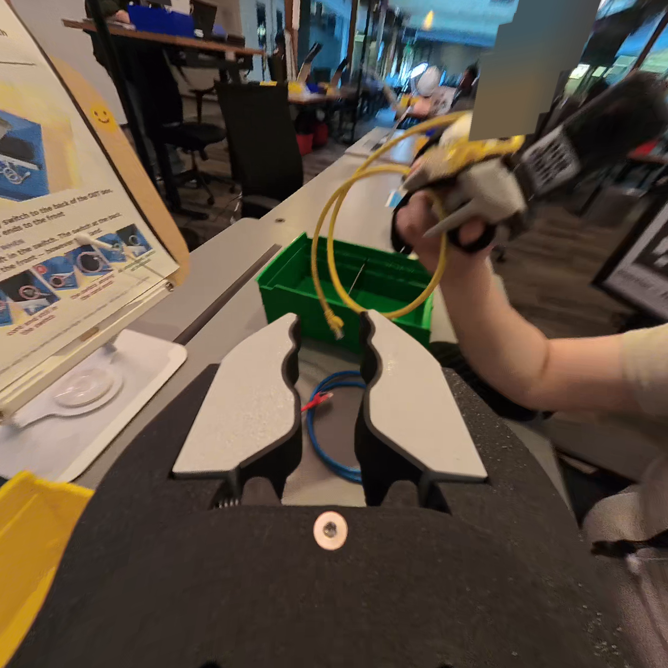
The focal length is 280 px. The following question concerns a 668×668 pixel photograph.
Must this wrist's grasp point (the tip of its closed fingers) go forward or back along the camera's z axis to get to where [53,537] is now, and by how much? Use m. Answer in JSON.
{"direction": "forward", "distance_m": 0.103}

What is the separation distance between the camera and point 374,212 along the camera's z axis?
109.7cm

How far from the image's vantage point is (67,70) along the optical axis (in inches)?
10.54

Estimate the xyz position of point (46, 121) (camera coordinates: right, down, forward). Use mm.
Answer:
(-258, -191, 251)

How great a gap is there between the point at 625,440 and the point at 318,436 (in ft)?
2.012

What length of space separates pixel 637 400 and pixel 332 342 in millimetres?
398

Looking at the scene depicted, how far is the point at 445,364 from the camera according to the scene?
47.1 cm

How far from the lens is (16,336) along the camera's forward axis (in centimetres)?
23.0

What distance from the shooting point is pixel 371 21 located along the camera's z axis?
4.927 m

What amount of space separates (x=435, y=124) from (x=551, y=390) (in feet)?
1.179

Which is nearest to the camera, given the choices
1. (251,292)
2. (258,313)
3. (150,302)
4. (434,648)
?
(434,648)

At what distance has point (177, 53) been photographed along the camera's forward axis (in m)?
1.826

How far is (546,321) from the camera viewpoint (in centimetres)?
185.3

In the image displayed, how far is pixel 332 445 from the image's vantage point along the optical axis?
0.367 m

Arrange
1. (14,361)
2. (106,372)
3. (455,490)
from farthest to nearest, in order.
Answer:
1. (106,372)
2. (14,361)
3. (455,490)

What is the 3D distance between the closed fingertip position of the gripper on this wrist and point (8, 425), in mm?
429

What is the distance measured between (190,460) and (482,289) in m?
0.345

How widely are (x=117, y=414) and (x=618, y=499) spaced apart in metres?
0.692

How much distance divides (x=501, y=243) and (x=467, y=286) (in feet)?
8.998

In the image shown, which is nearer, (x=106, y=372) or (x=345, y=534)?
(x=345, y=534)

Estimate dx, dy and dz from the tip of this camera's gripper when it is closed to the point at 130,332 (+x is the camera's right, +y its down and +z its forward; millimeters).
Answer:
(-336, 6, 321)

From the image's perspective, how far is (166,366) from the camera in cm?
42.4

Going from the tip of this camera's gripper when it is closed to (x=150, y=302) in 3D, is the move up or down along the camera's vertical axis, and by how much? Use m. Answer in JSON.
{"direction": "up", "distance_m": 0.027}

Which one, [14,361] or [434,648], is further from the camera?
[14,361]

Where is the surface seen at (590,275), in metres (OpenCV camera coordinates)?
(2.179, -0.502, 2.384)

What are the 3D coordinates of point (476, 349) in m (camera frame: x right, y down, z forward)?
(0.194, 0.021, 0.383)

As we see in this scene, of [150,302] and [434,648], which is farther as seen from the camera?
[150,302]
